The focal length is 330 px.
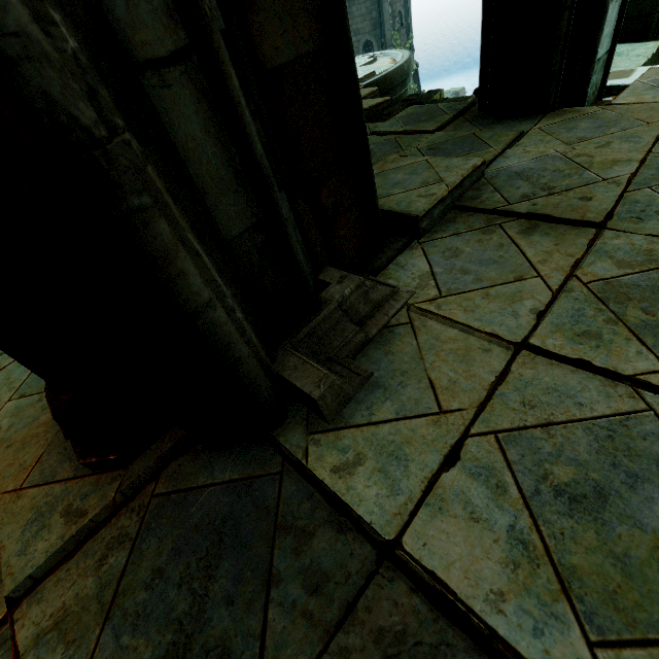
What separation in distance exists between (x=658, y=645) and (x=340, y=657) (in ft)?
2.32

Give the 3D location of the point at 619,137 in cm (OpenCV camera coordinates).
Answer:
(197, -131, 224)

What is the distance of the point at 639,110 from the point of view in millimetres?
2436

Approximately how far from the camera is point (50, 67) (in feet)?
1.86

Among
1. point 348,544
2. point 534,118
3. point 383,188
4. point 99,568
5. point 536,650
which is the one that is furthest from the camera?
point 534,118

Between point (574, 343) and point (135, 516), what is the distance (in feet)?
5.93

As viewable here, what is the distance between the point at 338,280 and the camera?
5.37ft

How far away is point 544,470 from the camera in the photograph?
990 mm

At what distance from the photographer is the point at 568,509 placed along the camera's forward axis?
0.91 metres

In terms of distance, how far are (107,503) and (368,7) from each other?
1278 inches

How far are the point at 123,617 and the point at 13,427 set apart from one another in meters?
1.42

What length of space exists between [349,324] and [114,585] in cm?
130

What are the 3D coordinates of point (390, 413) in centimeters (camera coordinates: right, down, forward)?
(23, 32, 126)

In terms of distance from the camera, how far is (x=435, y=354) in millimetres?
1400

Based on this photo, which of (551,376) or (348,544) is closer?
(348,544)

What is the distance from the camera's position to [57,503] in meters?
1.38

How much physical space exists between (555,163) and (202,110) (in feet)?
7.50

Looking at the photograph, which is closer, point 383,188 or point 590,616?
point 590,616

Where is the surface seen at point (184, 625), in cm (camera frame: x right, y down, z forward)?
(-44, 90, 100)

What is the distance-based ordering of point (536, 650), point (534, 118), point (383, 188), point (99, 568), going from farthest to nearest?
point (534, 118) > point (383, 188) > point (99, 568) > point (536, 650)

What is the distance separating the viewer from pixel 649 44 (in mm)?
4473

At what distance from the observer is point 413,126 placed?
3.35m
